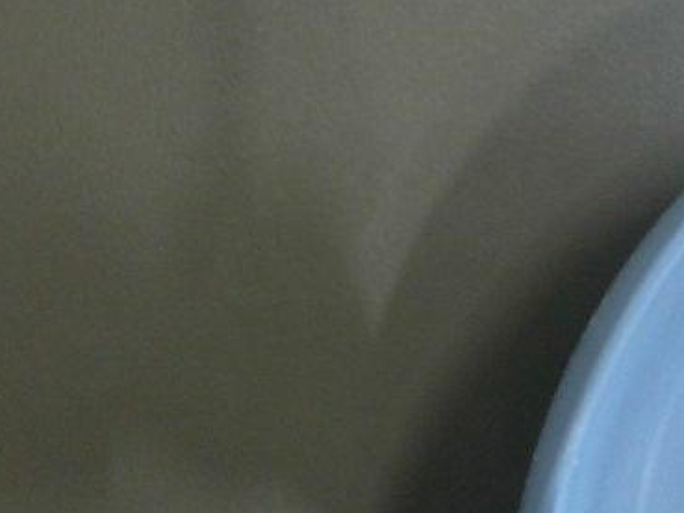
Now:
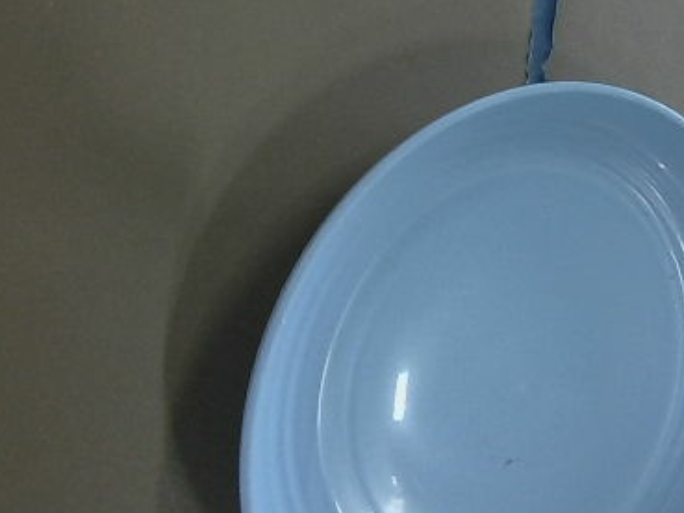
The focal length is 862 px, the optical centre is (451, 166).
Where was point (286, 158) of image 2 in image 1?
[527, 175]
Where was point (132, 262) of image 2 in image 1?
[315, 345]
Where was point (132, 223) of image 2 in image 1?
[313, 287]
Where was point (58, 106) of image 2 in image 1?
[199, 116]
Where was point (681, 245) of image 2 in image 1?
out of view
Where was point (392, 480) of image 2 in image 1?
out of view
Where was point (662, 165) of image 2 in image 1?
out of view
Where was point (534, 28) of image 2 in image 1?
out of view
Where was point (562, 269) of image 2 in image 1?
out of view
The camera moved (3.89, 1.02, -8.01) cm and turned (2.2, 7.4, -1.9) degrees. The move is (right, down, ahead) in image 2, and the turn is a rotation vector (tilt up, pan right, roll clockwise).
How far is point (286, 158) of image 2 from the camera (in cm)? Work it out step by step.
In image 1: (527, 175)
Lens distortion: small
Without the rotation = (527, 175) rotated by (-2.2, -7.4, 1.9) degrees = (415, 209)
Disparity in x = 415 − 286 = 129 px
Pixels from centre = 415 − 451 = -36 px
Depth = (focal length × move right − pixels from centre × move ahead) / disparity = (862 × 3.89 − (-36) × (-8.01)) / 129 = (3353.18 − 288.36) / 129 = 3064.82 / 129 = 23.8 cm
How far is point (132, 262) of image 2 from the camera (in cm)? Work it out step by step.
In image 1: (315, 345)
Lens distortion: small
Without the rotation = (315, 345) rotated by (-2.2, -7.4, 1.9) degrees = (189, 379)
Disparity in y = 379 − 262 = 117 px
Pixels from centre = 379 − 166 = 213 px
Depth = (focal length × move down − pixels from centre × move ahead) / disparity = (862 × 1.02 − 213 × (-8.01)) / 117 = (879.24 − (-1706.13)) / 117 = 2585.37 / 117 = 22.1 cm
